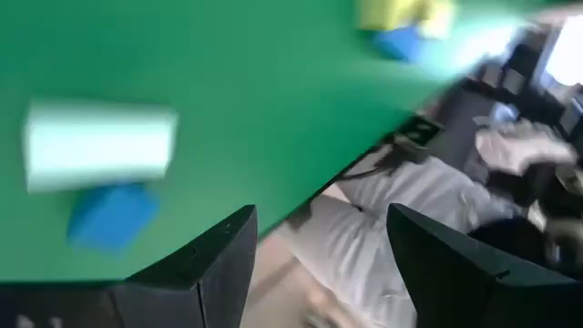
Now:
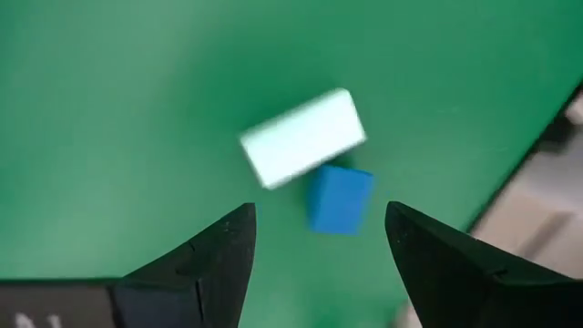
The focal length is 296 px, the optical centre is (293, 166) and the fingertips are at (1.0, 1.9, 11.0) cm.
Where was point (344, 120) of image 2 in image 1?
[157, 146]
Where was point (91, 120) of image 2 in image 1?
out of view
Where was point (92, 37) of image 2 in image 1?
out of view
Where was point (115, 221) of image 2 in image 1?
out of view
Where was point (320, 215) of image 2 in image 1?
[84, 230]
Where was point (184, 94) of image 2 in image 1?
out of view
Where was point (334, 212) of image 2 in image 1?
[104, 231]
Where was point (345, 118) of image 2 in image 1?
[159, 145]
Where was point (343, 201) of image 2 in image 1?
[119, 222]
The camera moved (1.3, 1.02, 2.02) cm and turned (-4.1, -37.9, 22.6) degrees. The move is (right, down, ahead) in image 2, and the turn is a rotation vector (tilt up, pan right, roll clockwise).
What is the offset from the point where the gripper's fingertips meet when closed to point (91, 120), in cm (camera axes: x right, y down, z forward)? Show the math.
Match in image 1: out of view, so can't triangulate
Depth ≈ 13.9 cm
Right of the camera = (x - centre x) · depth / focal length = (91 - 293) · 13.9 / 296 = -9.5 cm
Down from the camera = (y - centre y) · depth / focal length = (120 - 166) · 13.9 / 296 = -2.2 cm
Offset = (right, down, depth) - fingertips = (-9.5, -2.2, 13.9) - (1.0, 1.9, 11.0) = (-10.5, -4.1, 2.9) cm
Is that point where the fingertips would close? no
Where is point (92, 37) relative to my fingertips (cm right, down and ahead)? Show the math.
Match in image 1: out of view, so can't triangulate
Depth ≈ 12.8 cm
Right of the camera ≈ -8.8 cm
Down from the camera ≈ -5.7 cm
Offset = (right, down, depth) - fingertips = (-8.8, -5.7, 12.8) - (1.0, 1.9, 11.0) = (-9.8, -7.6, 1.8) cm
Is that point where the fingertips would close? no
